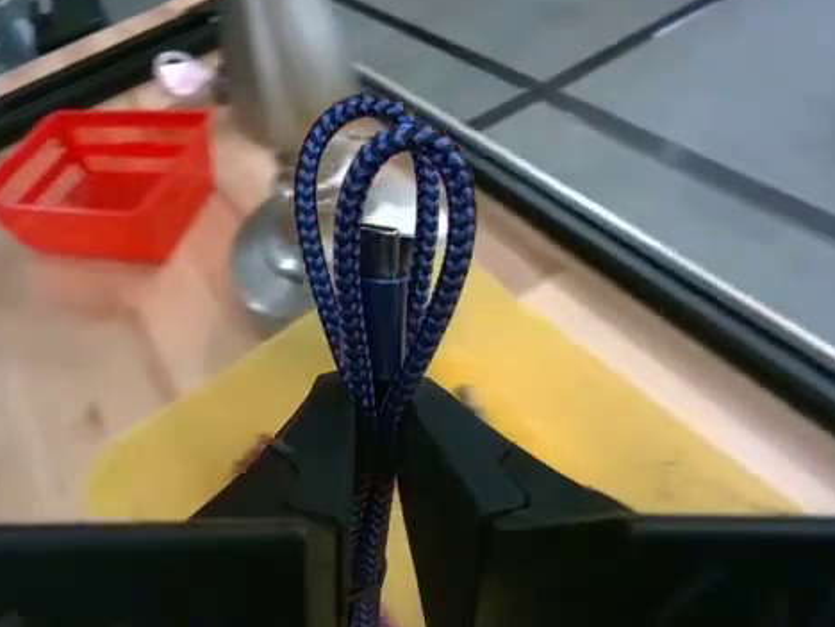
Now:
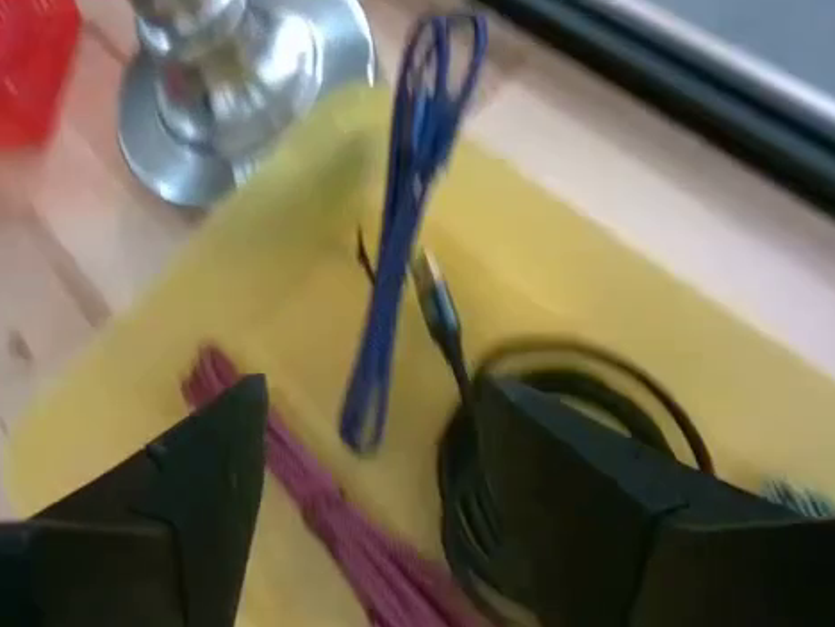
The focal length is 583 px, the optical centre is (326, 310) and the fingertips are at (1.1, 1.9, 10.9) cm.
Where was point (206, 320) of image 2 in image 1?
[260, 413]
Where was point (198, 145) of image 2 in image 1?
[295, 278]
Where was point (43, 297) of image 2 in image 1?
[127, 379]
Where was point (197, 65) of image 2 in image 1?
[310, 219]
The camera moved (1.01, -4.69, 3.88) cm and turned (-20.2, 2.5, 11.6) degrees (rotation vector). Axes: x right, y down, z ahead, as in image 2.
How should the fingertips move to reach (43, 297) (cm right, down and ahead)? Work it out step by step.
Match in image 1: (127, 379)
Lens distortion: small
Without the rotation = (127, 379) rotated by (20.2, -2.5, -11.6) degrees = (94, 214)
Parallax in y = 214 - 297 = -83 px
Pixels from centre = 214 - 310 = -96 px
Depth = (focal length · move down - pixels from centre · move ahead) / parallax = (583 · (-4.69) - (-96) · 3.88) / (-83) = (-2734.27 - (-372.48)) / (-83) = -2361.79 / (-83) = 28.5 cm
Right of the camera = (x - centre x) · depth / focal length = (43 - 326) · 28.5 / 583 = -13.8 cm
Down from the camera = (y - centre y) · depth / focal length = (297 - 310) · 28.5 / 583 = -0.6 cm
From the fingertips = (right, down, depth) - fingertips = (-13.8, -0.6, 28.5) - (1.1, 1.9, 10.9) = (-14.9, -2.5, 17.6) cm
Between the fingers? no
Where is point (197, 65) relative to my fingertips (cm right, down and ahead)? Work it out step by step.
Match in image 1: (310, 219)
Lens distortion: small
Without the rotation = (310, 219) rotated by (20.2, -2.5, -11.6) degrees = (238, -4)
Parallax in y = -4 - 65 = -69 px
Pixels from centre = -4 - 310 = -314 px
Depth = (focal length · move down - pixels from centre · move ahead) / parallax = (583 · (-4.69) - (-314) · 3.88) / (-69) = (-2734.27 - (-1218.32)) / (-69) = -1515.95 / (-69) = 22.0 cm
Right of the camera = (x - centre x) · depth / focal length = (197 - 326) · 22.0 / 583 = -4.9 cm
Down from the camera = (y - centre y) · depth / focal length = (65 - 310) · 22.0 / 583 = -9.2 cm
From the fingertips = (right, down, depth) - fingertips = (-4.9, -9.2, 22.0) - (1.1, 1.9, 10.9) = (-6.0, -11.1, 11.1) cm
Between the fingers? no
